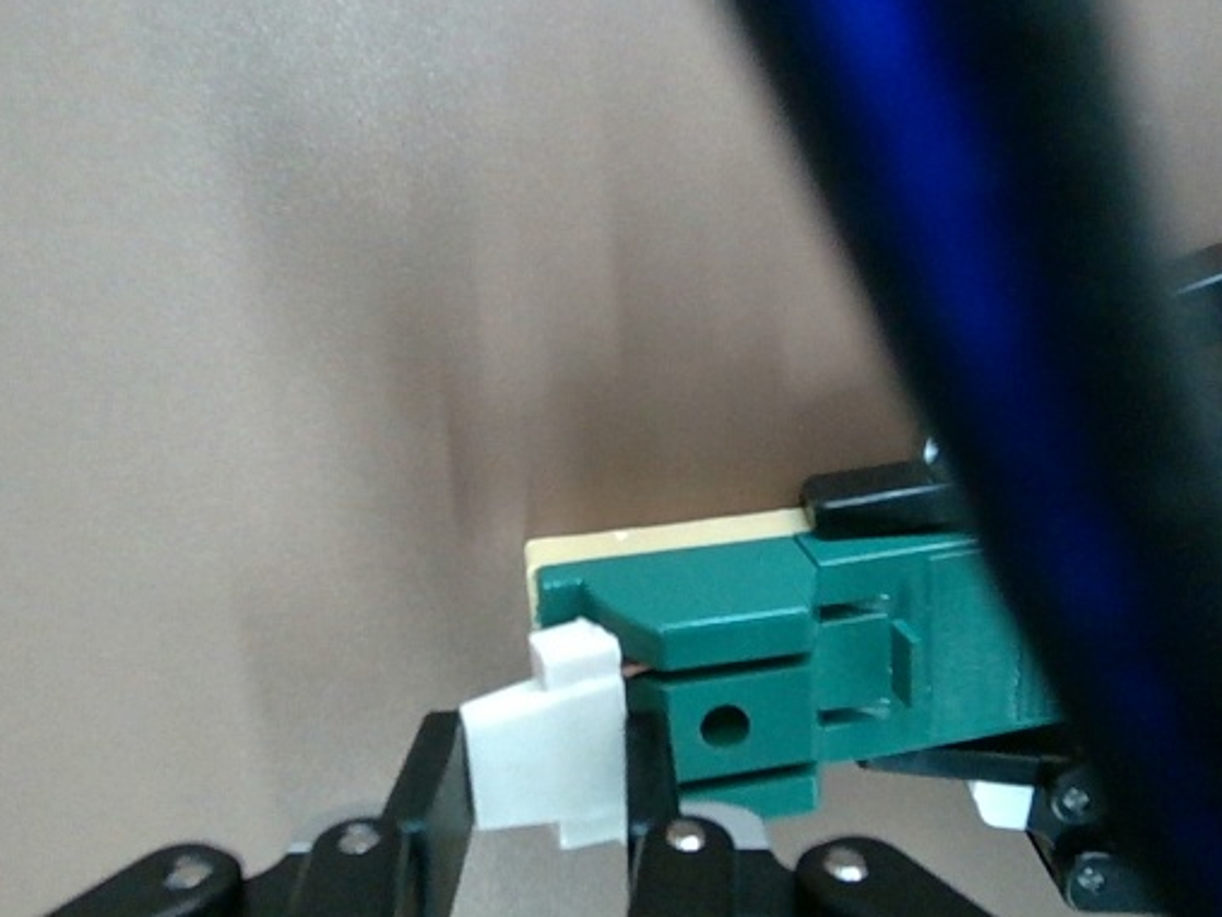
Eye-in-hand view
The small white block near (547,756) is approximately 2.6 centimeters in width.
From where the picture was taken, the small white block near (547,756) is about 15.4 centimeters away.
